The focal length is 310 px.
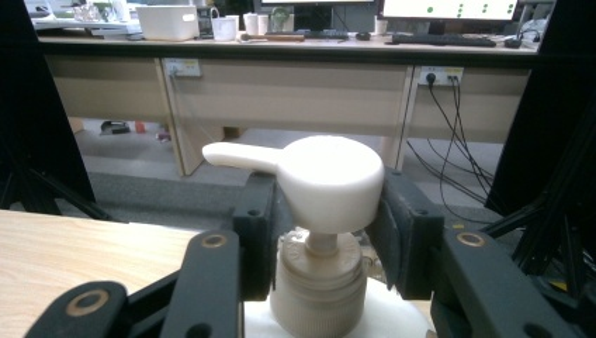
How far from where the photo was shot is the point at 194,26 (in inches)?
59.54

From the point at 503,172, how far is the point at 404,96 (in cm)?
52.2

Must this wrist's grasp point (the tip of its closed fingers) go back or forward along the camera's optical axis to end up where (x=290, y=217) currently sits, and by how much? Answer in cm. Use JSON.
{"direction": "back", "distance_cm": 2.3}

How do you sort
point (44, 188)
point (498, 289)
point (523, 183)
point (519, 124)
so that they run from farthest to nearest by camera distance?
point (44, 188), point (523, 183), point (519, 124), point (498, 289)

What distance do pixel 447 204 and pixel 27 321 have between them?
5.313 ft

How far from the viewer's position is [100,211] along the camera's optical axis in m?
1.382

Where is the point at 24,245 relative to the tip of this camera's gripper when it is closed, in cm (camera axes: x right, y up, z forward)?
(-39.3, -10.1, 31.4)

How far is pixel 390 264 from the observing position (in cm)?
8.4

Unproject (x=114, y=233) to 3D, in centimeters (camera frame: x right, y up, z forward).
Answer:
(-27.0, -9.5, 44.8)

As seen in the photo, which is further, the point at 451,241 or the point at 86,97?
the point at 86,97

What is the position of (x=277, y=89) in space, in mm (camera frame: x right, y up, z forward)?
(-97, 389, 1496)

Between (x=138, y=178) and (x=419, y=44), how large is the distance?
5.472ft

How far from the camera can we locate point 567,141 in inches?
38.30

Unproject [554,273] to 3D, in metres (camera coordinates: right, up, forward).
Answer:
(0.969, -0.395, 1.143)

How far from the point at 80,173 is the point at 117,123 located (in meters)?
1.321

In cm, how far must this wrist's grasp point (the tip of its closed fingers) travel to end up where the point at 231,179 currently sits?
172.1

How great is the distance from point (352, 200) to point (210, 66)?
5.111ft

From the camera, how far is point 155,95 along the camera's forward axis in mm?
1606

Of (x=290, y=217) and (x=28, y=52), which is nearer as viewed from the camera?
(x=290, y=217)

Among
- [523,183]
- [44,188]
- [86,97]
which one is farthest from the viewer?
[86,97]

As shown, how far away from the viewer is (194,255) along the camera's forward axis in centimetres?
6.4

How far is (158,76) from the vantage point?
5.039 feet

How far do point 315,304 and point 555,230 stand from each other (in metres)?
1.315

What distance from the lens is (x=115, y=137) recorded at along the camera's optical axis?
2.313m

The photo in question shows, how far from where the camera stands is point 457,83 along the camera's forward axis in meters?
1.324

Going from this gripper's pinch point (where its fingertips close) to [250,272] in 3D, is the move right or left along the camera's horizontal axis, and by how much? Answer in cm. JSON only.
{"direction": "left", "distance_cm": 2.0}
